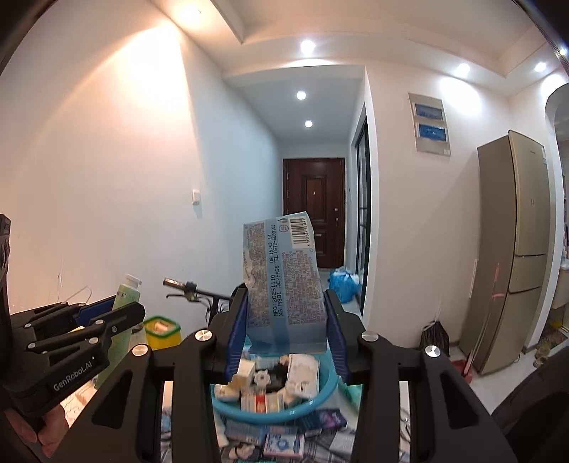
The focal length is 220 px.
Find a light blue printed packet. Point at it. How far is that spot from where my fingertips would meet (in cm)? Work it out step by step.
Where the fingertips would meet: at (284, 298), depth ≈ 12.9 cm
Light blue printed packet: at (284, 281), depth ≈ 10.7 cm
Forward = object depth − fingertip depth = 10.7 − 12.9 = -2.2 cm
Right of the fingertips ≈ 0.0 cm
Down from the fingertips ≈ -1.5 cm
Distance = √(forward² + right² + down²) = √((-2.2)² + 0.0² + (-1.5)²) = 2.7 cm
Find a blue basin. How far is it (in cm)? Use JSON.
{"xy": [322, 394], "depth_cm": 33.6}
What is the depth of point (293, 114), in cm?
255.3
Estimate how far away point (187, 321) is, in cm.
130.0
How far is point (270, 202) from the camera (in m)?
3.262
